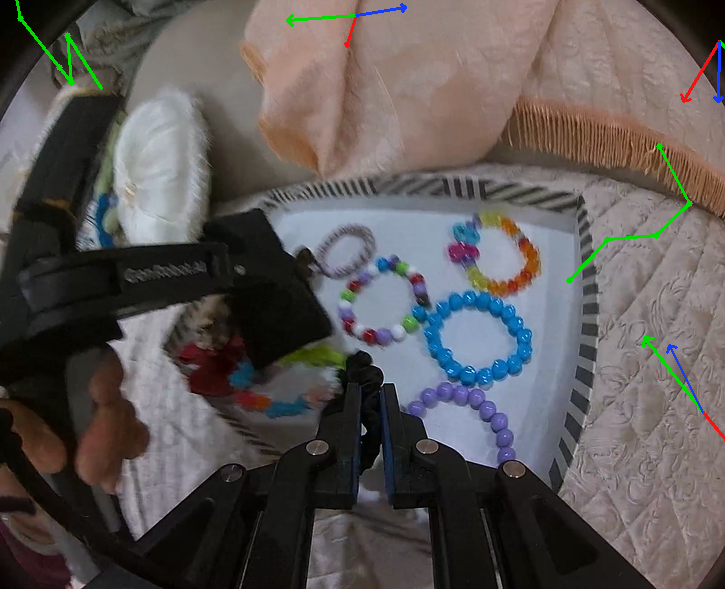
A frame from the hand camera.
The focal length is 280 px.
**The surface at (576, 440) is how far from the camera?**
about 8.1 centimeters

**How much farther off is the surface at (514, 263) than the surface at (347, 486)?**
about 10.5 centimeters

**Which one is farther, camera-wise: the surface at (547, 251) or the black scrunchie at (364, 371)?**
the surface at (547, 251)

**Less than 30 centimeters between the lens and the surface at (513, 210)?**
yep

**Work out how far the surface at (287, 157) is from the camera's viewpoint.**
about 32.3 centimeters

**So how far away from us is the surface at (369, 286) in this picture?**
about 21.0 centimeters

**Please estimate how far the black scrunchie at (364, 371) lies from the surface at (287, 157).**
about 32.6 centimeters

